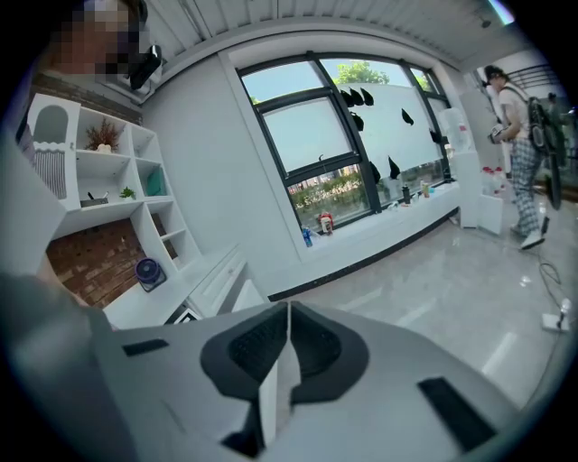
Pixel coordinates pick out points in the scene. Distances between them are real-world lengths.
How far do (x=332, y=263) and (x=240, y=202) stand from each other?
3.174 feet

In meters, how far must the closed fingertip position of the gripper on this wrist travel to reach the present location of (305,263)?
1.13

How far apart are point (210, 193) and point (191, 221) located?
1.031 feet

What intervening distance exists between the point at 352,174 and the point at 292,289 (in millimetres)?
1353

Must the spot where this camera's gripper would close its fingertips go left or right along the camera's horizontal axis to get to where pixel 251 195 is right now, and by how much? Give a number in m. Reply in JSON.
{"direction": "left", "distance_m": 0.301}

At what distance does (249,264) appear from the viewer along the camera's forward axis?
1.16m

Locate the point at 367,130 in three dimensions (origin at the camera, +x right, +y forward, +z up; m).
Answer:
(0.850, 1.195, 1.137)

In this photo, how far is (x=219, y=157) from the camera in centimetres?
92.6

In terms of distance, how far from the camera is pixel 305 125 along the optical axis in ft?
3.81

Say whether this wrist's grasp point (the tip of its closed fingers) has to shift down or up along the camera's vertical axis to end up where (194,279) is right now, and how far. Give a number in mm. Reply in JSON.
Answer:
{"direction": "down", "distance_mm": 154}

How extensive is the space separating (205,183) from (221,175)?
15.5 centimetres

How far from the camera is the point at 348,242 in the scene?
3.864 ft

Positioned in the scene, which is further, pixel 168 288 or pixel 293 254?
pixel 293 254

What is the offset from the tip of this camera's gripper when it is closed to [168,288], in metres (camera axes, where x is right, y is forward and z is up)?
(-0.584, 0.392, -0.219)

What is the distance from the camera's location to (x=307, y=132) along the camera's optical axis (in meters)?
1.18

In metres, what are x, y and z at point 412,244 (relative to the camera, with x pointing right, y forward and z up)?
(1.318, 1.190, -0.141)

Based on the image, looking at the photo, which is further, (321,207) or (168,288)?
(321,207)

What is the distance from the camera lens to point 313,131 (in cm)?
118.0

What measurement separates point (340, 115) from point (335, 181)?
28.75 inches

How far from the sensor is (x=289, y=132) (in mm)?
1172

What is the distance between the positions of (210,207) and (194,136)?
0.63m

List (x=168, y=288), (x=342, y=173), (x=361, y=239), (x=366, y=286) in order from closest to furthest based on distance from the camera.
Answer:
(x=168, y=288) → (x=366, y=286) → (x=361, y=239) → (x=342, y=173)

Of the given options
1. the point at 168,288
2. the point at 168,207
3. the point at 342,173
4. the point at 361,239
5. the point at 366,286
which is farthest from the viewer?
the point at 342,173

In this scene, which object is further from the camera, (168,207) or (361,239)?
(361,239)

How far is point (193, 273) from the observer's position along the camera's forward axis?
587 millimetres

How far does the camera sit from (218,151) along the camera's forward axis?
91.3cm

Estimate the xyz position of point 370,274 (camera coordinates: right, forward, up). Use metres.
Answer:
(0.738, 1.128, -0.396)
